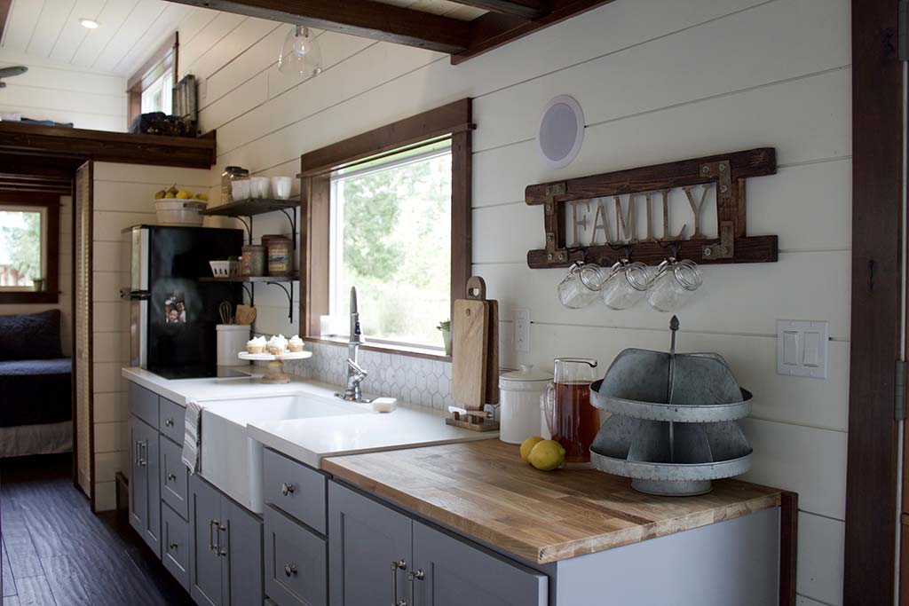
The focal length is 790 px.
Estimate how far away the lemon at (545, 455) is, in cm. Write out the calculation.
Edges: (527, 455), (565, 455)
True span ≈ 8.6 cm
Span in pixels = 565 - 527 = 38 px
Depth = focal length · true span / span in pixels = 790 · 8.6 / 38 = 178.8 cm
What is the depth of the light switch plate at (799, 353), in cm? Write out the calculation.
Edges: (803, 320), (803, 377)
True span ≈ 11.4 cm
Span in pixels = 377 - 320 = 57 px
Depth = focal length · true span / span in pixels = 790 · 11.4 / 57 = 158.0 cm
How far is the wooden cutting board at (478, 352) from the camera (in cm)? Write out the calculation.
Edges: (475, 275), (475, 411)
True span ≈ 40.1 cm
Span in pixels = 411 - 275 = 136 px
Depth = focal length · true span / span in pixels = 790 · 40.1 / 136 = 232.9 cm
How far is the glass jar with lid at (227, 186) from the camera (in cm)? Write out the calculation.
Edges: (247, 169), (225, 201)
True span ≈ 20.3 cm
Span in pixels = √((247 - 225)² + (201 - 169)²) = 39 px
Depth = focal length · true span / span in pixels = 790 · 20.3 / 39 = 411.2 cm
